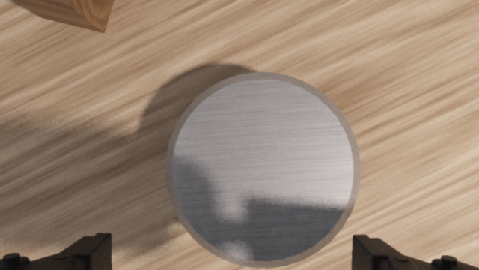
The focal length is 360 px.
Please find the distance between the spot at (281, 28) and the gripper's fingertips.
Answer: 121 mm
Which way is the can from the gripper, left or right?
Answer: right
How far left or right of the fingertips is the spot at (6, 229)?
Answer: left 122 mm
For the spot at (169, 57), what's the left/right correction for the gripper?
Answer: left 34 mm
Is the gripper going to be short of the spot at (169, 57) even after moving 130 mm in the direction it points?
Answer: no
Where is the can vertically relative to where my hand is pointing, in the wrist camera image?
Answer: up 34 mm
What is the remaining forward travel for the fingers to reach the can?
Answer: 15 mm
